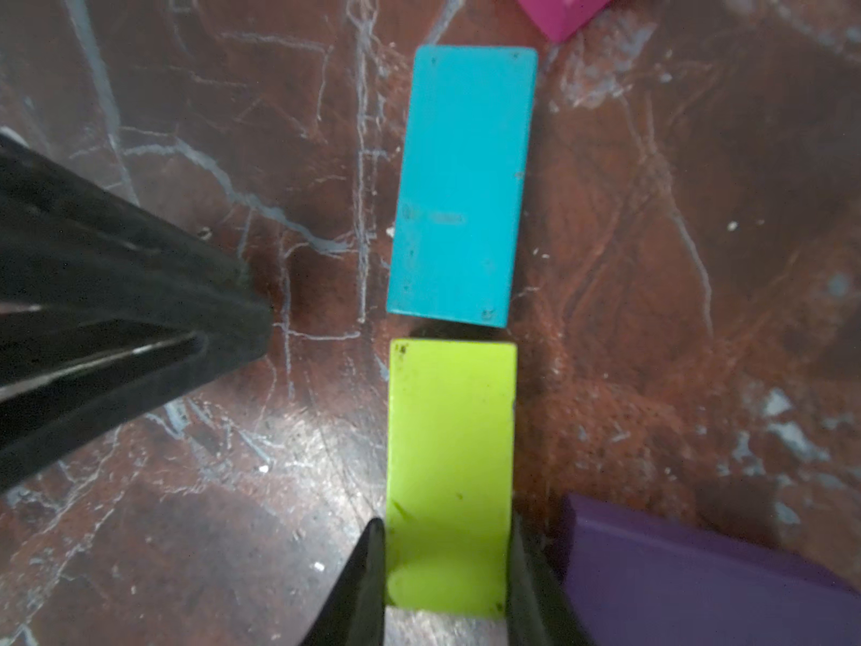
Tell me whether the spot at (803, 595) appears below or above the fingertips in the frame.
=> The spot at (803, 595) appears below the fingertips in the frame.
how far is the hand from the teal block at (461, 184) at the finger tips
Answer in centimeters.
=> Around 8.2 centimeters to the teal block at (461, 184).
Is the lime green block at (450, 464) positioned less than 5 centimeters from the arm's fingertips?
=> yes
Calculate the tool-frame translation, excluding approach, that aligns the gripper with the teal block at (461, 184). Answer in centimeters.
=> You'd move 0.4 centimeters right and 7.7 centimeters up.
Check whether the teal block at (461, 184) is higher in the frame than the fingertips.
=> Yes.
